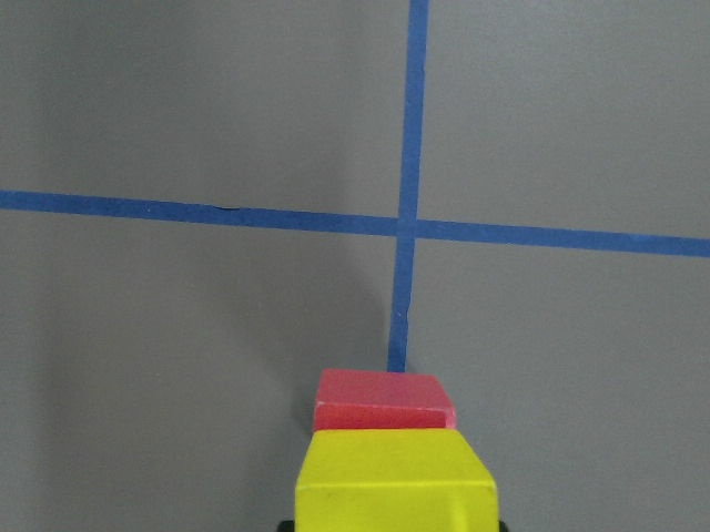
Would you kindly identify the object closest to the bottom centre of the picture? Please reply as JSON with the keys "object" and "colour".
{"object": "block", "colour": "yellow"}
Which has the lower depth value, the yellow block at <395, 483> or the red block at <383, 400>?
The yellow block
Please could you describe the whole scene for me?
The camera looks down on a plain grey surface marked with two blue lines that cross each other. Near the bottom of the view, a yellow block sits in front of a red one, partly hiding it. Small dark tips, probably from the gripper, show at the bottom edge on either side of the yellow block.
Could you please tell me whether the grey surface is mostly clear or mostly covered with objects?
The grey surface is mostly clear.
